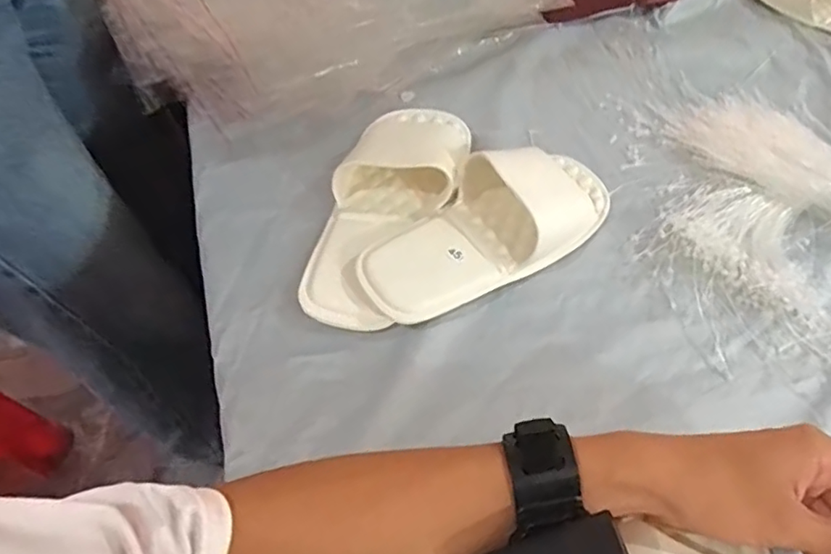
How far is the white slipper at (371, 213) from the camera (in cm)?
46.9
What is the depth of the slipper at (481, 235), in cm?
45.3
